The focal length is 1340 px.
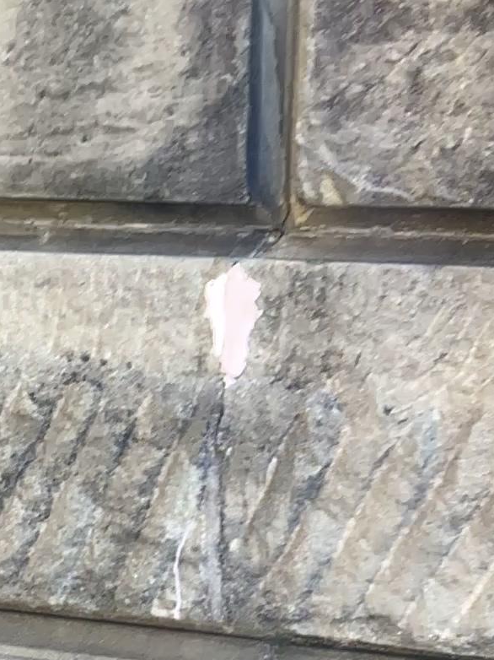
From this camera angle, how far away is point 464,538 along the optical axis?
1.52 meters

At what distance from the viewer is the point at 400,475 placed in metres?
1.55

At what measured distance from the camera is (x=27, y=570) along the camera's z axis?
1.69 metres

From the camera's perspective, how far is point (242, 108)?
1.62m

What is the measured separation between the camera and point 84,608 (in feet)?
5.52

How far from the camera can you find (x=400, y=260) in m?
1.59

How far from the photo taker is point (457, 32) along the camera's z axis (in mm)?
1518

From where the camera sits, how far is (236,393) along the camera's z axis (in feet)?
5.28

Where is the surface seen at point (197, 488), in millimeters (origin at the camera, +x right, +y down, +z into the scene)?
(-59, 191, 1620)

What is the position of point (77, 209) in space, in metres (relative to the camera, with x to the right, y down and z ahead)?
(-0.22, -0.15, 1.73)

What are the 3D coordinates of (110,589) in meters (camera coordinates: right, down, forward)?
(-0.17, 0.32, 1.66)

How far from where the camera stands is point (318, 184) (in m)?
1.60
